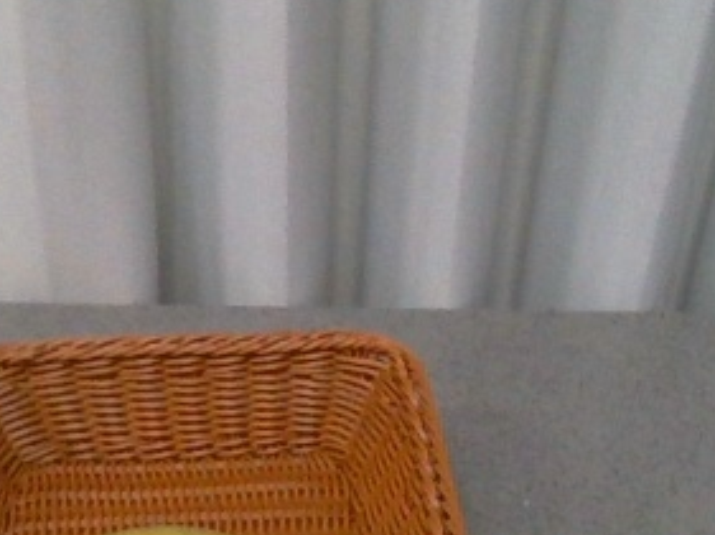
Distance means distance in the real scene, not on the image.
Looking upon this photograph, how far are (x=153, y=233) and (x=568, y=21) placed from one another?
0.977 ft

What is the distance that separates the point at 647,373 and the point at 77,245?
0.374 meters

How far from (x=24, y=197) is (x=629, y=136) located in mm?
385

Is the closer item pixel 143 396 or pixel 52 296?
pixel 143 396

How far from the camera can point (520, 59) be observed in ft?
2.118

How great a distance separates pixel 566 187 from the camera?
68.6cm

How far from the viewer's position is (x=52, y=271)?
668mm

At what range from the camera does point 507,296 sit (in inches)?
28.69

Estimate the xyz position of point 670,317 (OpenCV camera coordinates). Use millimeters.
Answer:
(212, 35, 705)

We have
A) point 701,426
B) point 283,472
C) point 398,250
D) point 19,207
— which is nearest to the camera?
point 283,472

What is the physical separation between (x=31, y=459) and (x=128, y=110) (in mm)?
232

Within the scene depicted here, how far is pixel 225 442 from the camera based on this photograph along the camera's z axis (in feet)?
1.725

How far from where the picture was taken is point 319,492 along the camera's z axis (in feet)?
1.654

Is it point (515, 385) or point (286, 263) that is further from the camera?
point (286, 263)

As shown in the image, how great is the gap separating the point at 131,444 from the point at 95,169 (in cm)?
20.2

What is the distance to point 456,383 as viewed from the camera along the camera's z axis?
2.023 feet

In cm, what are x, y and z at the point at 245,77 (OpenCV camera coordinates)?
(-6.9, -11.5, 62.6)

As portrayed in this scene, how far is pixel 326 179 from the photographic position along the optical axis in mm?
678

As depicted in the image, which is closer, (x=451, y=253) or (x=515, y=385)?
(x=515, y=385)

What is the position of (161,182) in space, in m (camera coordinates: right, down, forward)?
(-0.130, -0.056, 0.669)

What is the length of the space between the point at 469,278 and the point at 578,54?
6.30 inches

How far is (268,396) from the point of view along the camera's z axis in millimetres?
527

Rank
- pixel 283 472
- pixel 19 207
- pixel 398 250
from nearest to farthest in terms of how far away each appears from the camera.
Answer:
pixel 283 472 < pixel 19 207 < pixel 398 250
